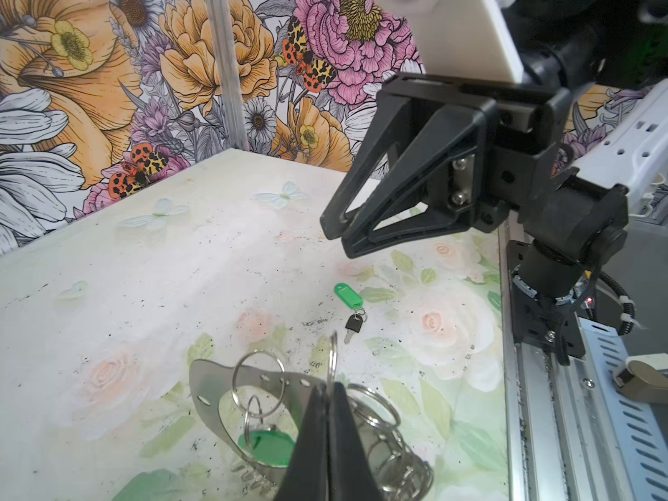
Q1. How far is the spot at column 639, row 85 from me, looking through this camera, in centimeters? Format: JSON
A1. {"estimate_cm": 17.5}

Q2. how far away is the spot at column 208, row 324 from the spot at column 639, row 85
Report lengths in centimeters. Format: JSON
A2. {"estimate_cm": 42.9}

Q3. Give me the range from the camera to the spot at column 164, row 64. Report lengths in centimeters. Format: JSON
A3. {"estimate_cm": 63.0}

